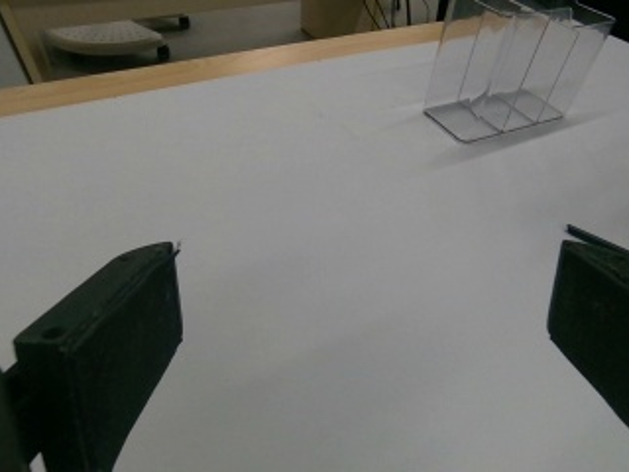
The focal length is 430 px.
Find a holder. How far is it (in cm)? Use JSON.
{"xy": [517, 46], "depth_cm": 29.9}
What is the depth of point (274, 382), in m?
0.20
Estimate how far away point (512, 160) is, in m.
0.34
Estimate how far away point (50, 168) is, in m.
0.30
